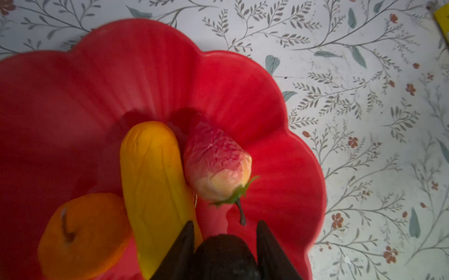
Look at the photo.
Based on the wrist camera, what up or down move of the end effector aligns it with the strawberry located at [216, 162]? Report lengths in m. Answer in JSON. Use signs: + is down.
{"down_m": -0.035}
How far across, left or right, is the long yellow fruit located at [153, 181] from the jaws? Report lengths in m. Answer in JSON. Count right as positive.
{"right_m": -0.043}
Which direction along the image's vertical axis must the gripper shift to point at the long yellow fruit located at [153, 181]? Answer in JSON.
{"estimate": "up"}
Determine the displacement, expressed in the gripper frame, that brings the fingertips to the small orange located at [82, 237]. Report lengths in m. Answer in JSON. Use signs: + is right and down and forward.
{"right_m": -0.087, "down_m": 0.006, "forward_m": -0.002}
Left/right offset of the strawberry located at [216, 162] with respect to the end effector? Report lengths in m. Answer in JSON. Positive means right.
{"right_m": -0.005}
